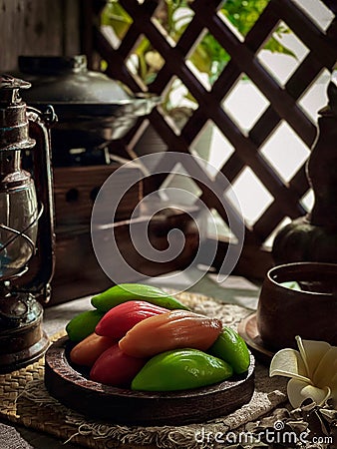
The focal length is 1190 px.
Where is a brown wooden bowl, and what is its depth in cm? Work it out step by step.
Position in the image: (141, 401)
Endpoints: (45, 383), (248, 401)
Size in the image = √((248 − 45)² + (401 − 383)²) = 204 px
Physical size ≈ 18.5 cm
Depth = focal length × physical size / size in the image = 1190 × 18.5 / 204 = 107.9 cm
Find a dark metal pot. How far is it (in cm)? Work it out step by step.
Position in the image: (82, 101)
Endpoints: (19, 69), (133, 125)
Size in the image = √((133 − 19)² + (125 − 69)²) = 127 px
Physical size ≈ 16.0 cm
Depth = focal length × physical size / size in the image = 1190 × 16.0 / 127 = 149.9 cm
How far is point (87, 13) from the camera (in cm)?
187.9
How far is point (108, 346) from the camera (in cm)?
114.6
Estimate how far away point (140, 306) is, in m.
1.16
